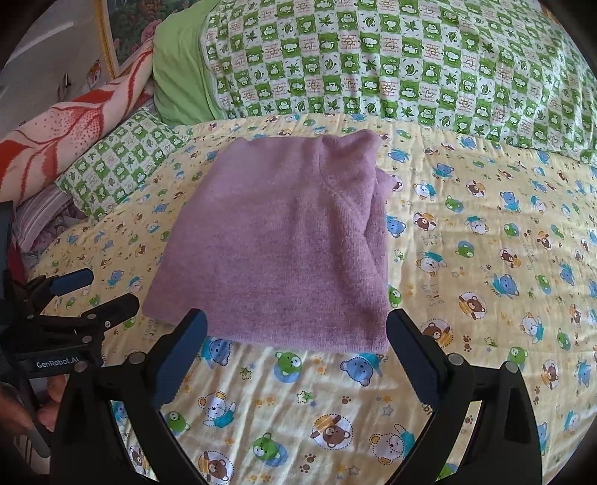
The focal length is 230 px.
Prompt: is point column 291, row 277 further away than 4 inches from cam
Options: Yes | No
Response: Yes

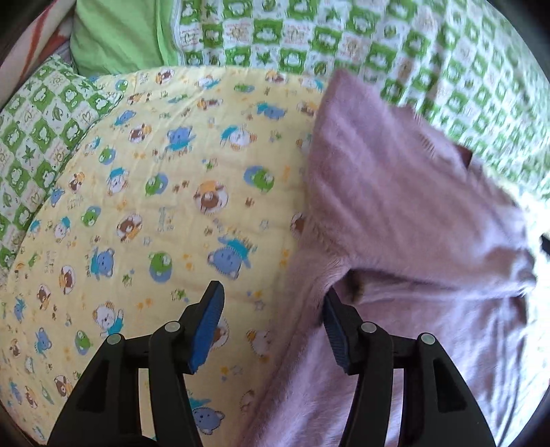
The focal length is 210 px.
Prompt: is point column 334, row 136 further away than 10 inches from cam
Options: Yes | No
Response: No

